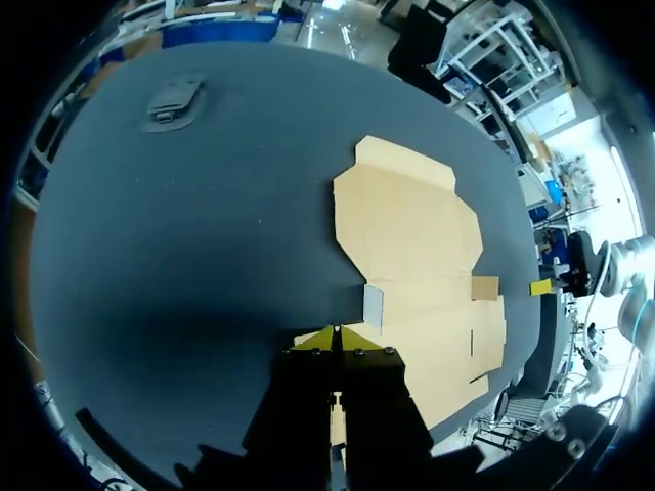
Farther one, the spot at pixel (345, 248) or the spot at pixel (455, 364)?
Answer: The spot at pixel (455, 364) is the more distant one.
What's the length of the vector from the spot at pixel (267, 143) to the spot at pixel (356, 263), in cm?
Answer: About 15.9 cm apart.
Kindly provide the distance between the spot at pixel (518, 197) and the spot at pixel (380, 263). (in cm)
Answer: Somewhere around 62.3 cm.
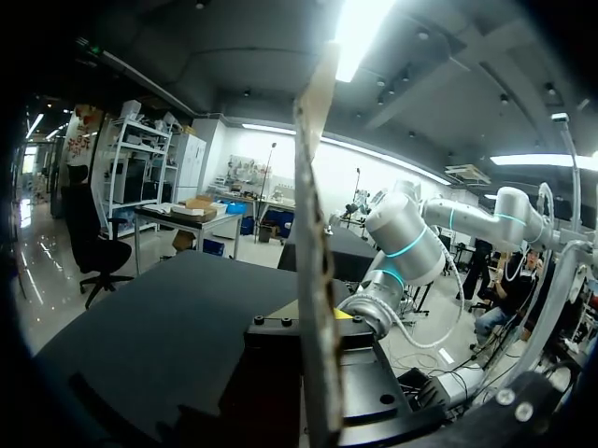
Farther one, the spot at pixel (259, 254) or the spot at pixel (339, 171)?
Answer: The spot at pixel (339, 171) is the more distant one.
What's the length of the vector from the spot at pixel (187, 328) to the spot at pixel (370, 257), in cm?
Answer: About 116.8 cm apart.
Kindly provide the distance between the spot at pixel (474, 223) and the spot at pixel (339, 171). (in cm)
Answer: Somewhere around 444.0 cm.
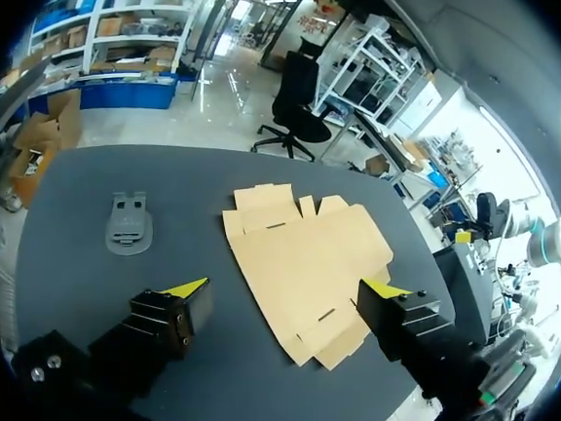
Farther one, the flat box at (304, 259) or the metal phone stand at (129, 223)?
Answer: The flat box is the more distant one.
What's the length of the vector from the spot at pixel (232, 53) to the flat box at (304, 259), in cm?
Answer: About 527.5 cm apart.
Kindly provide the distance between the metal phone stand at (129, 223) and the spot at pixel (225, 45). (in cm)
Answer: Somewhere around 521.6 cm.
